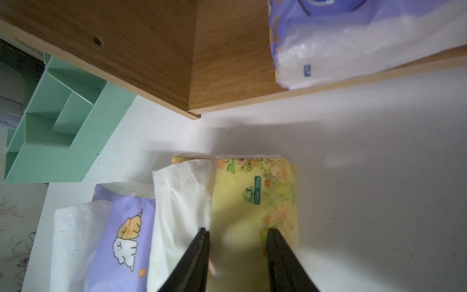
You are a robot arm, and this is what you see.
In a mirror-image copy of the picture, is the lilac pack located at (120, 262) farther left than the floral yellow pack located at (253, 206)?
no
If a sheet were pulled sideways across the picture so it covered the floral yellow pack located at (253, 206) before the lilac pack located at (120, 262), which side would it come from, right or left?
right
